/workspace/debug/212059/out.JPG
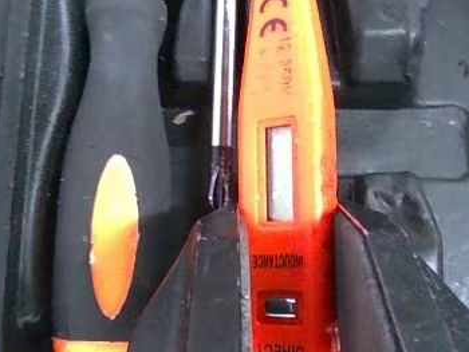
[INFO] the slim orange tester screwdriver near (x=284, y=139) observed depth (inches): 4
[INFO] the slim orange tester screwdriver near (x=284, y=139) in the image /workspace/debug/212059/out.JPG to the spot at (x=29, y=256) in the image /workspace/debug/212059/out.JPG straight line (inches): 2
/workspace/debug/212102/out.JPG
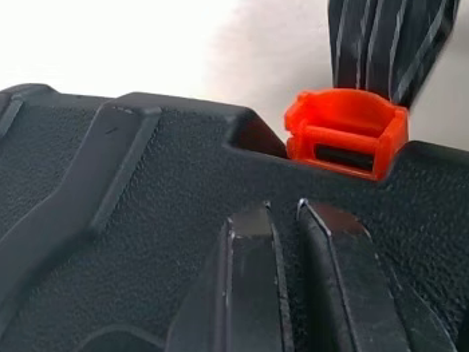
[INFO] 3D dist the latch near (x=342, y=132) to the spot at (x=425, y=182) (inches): 1
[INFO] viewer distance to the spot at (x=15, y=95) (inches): 6
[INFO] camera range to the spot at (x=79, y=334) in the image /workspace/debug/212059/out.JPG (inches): 4
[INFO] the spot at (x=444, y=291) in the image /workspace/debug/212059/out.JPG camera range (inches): 3
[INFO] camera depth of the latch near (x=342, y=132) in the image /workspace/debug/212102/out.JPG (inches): 5
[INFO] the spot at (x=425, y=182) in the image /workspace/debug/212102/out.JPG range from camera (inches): 4
